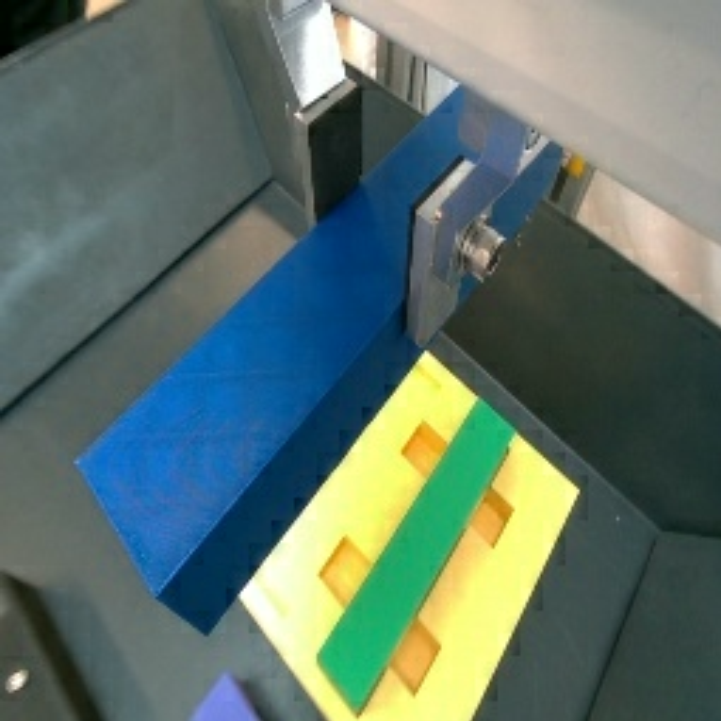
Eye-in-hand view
<question>What distance is the spot at pixel (40, 168) from the camera at?</question>
<answer>45.3 cm</answer>
<question>Depth reading at the spot at pixel (89, 29)?</question>
<answer>47.3 cm</answer>
<question>How far does the spot at pixel (408, 453) lie from the point of view of this shot?</question>
<answer>40.5 cm</answer>
